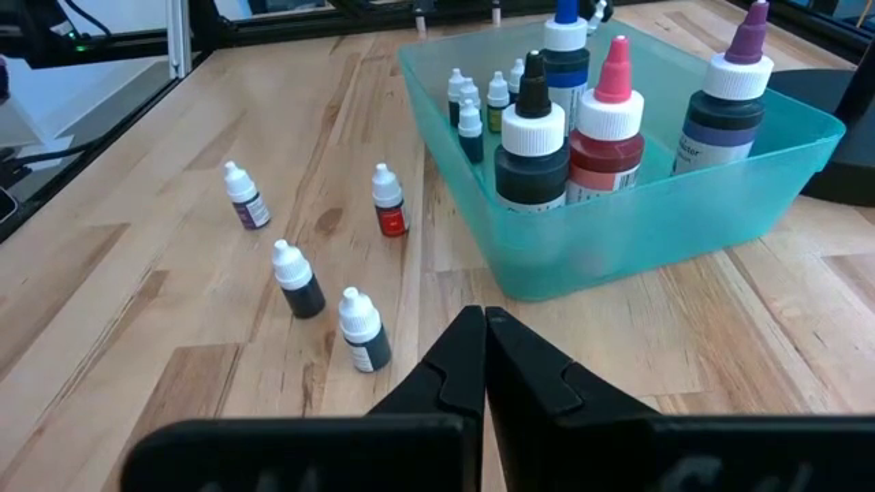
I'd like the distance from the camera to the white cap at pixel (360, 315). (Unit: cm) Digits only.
19.6
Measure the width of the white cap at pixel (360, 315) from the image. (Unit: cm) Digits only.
1.8
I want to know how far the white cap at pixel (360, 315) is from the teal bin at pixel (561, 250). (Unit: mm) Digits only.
96
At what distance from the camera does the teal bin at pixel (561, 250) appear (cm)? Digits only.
20.8
